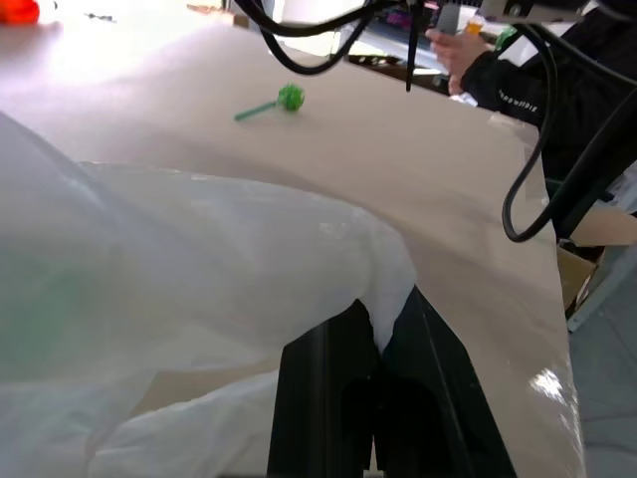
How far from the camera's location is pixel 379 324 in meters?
0.066

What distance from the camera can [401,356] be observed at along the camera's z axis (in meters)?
0.059

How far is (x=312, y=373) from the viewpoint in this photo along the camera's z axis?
6.1 cm

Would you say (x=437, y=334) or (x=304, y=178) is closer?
(x=437, y=334)

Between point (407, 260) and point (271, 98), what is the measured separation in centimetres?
36.0

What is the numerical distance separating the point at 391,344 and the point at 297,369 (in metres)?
0.015

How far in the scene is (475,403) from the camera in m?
0.055

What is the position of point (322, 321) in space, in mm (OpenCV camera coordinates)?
(1, 16, 76)

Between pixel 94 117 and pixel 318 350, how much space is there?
307mm

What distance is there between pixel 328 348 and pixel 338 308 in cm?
1.3

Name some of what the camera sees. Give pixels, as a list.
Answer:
- plastic bag (250, 258)

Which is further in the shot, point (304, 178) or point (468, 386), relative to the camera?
point (304, 178)

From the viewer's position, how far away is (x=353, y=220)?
0.086 metres

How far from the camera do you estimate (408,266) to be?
0.242ft

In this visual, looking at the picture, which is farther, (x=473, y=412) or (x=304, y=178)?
(x=304, y=178)

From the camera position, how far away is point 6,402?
0.123 metres

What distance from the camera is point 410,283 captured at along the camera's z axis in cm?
7.1

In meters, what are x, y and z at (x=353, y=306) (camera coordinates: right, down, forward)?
(0.006, 0.011, 0.068)
